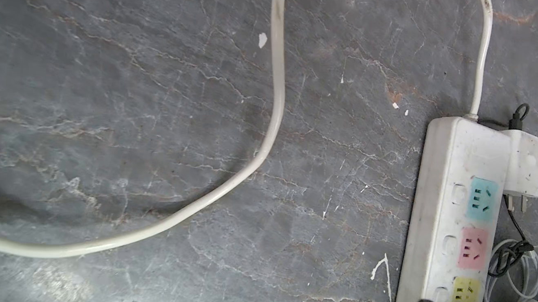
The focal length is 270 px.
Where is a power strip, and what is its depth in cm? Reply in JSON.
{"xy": [466, 152], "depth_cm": 24.4}
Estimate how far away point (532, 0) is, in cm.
31.0
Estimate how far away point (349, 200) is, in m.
0.23
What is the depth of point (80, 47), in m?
0.16
